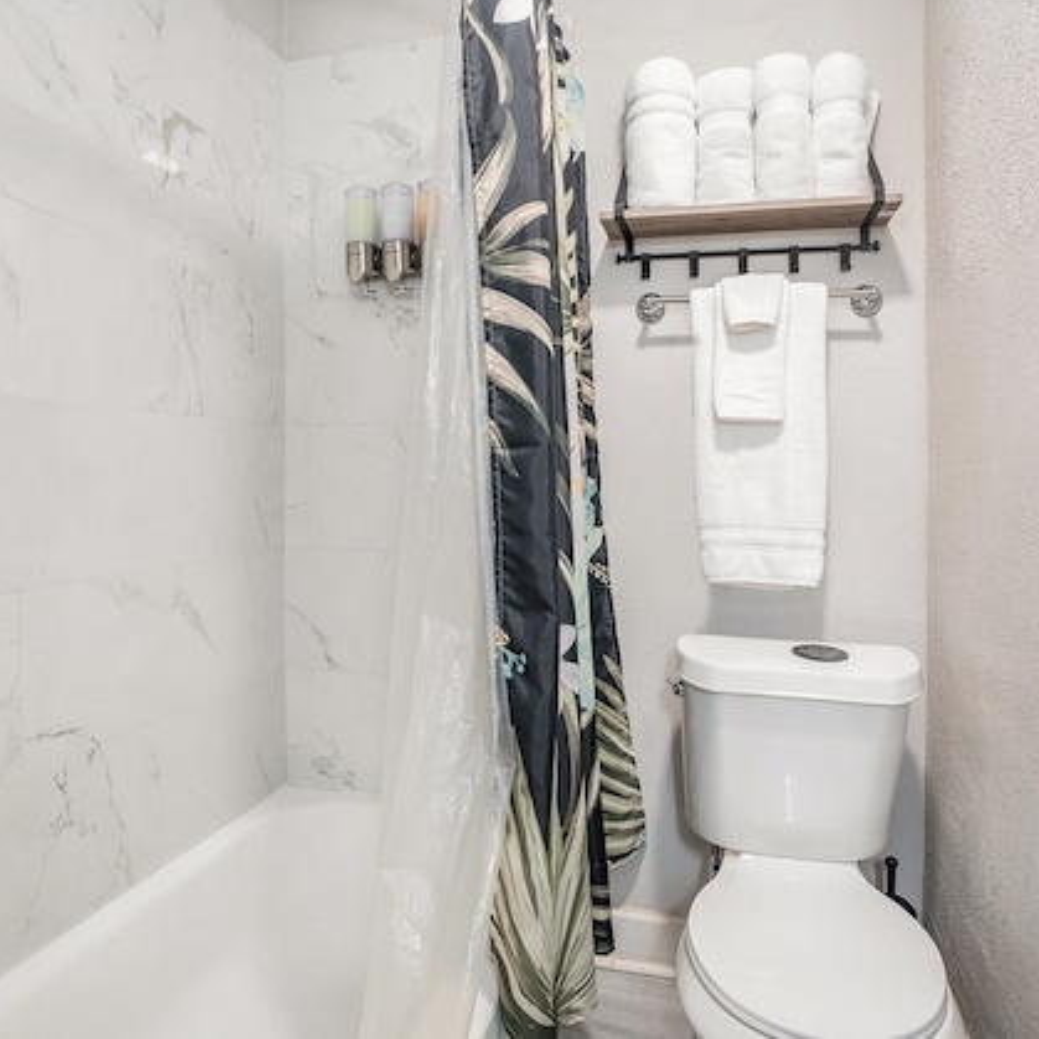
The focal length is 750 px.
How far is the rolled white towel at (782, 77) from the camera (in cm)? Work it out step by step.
Endpoints: (752, 81), (812, 81)
True size ≈ 12.2 cm
Size in pixels = 812 − 752 = 60 px
Distance from the camera = focal length × true size ÷ size in pixels = 750 × 12.2 ÷ 60 = 152.5 cm
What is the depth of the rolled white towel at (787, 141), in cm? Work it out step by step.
Endpoints: (782, 94), (784, 201)
True size ≈ 22.1 cm
Size in pixels = √((784 − 782)² + (201 − 94)²) = 107 px
Distance from the camera = focal length × true size ÷ size in pixels = 750 × 22.1 ÷ 107 = 154.9 cm
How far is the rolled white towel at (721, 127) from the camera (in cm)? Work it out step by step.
Endpoints: (723, 68), (726, 204)
True size ≈ 28.3 cm
Size in pixels = √((726 − 723)² + (204 − 68)²) = 136 px
Distance from the camera = focal length × true size ÷ size in pixels = 750 × 28.3 ÷ 136 = 156.1 cm
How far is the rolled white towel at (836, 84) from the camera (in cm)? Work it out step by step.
Endpoints: (811, 80), (869, 81)
True size ≈ 11.7 cm
Size in pixels = √((869 − 811)² + (81 − 80)²) = 58 px
Distance from the camera = focal length × true size ÷ size in pixels = 750 × 11.7 ÷ 58 = 151.3 cm
